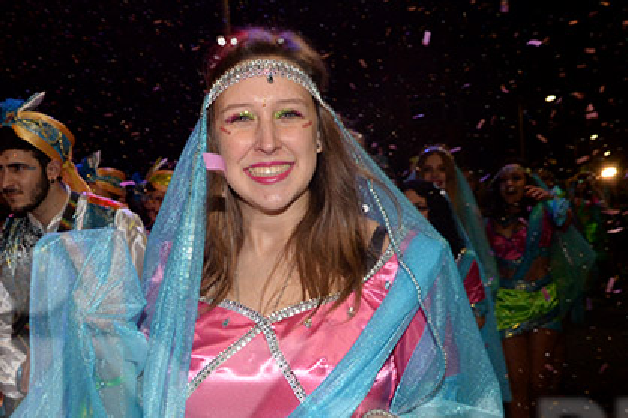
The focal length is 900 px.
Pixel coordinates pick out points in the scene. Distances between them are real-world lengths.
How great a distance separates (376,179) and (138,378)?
28.5 inches

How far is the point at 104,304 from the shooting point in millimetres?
1919

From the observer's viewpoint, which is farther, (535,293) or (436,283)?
(535,293)

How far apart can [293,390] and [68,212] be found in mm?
2625

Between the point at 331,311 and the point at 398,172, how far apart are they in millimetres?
6630

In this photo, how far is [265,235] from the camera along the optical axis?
7.14 ft

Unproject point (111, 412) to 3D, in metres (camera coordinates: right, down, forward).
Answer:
(-0.43, 0.44, 1.89)

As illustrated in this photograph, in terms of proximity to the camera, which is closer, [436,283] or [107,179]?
[436,283]

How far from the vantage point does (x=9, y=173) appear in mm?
4164

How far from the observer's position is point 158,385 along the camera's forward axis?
1872 mm

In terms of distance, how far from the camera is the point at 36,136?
4236 millimetres

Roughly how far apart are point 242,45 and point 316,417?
0.91m

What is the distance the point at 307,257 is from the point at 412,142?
2796 centimetres

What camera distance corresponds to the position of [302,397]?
6.17ft

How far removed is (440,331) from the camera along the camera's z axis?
1.97 meters

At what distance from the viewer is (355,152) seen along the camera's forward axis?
223cm

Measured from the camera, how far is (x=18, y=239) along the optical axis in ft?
13.7

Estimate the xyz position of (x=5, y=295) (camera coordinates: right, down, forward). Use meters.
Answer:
(-1.47, 0.40, 4.14)

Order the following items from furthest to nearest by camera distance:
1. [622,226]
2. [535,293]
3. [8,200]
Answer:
[622,226] → [535,293] → [8,200]

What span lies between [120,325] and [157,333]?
0.08 metres

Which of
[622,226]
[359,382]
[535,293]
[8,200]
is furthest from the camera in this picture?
[622,226]

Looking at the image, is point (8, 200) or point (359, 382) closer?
point (359, 382)

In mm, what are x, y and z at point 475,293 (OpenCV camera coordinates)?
(973, 527, 5687)
